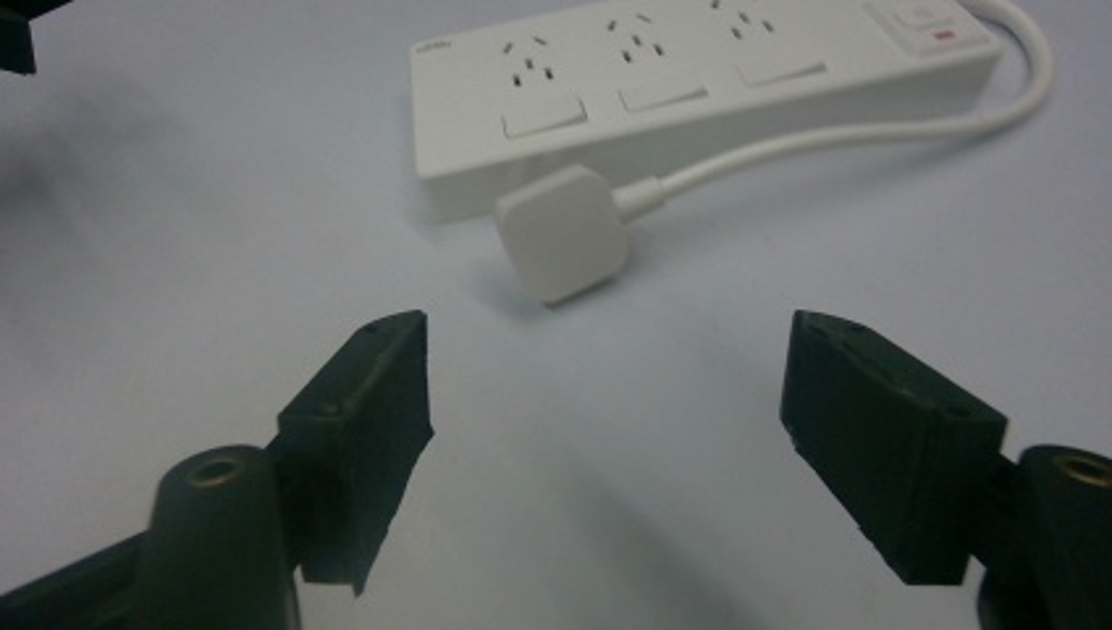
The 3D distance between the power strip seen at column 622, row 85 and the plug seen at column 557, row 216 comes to 7 centimeters.
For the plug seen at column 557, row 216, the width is 4 centimeters.
